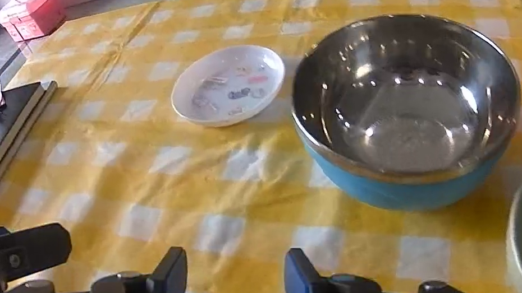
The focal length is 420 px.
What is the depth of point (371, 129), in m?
0.241
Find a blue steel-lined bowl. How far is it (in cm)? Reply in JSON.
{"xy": [405, 107], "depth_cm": 24.0}
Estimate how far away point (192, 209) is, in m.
0.286
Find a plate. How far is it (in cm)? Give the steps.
Position in the image: (228, 87)
Edges: (174, 108), (283, 64)
Span in the image = sqrt((283 - 174)**2 + (108 - 64)**2) = 118 px
True span ~ 9.8 cm
Distance = focal length * true span / span in the image = 420 * 9.8 / 118 = 34.9 cm
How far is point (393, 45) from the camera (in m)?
0.242
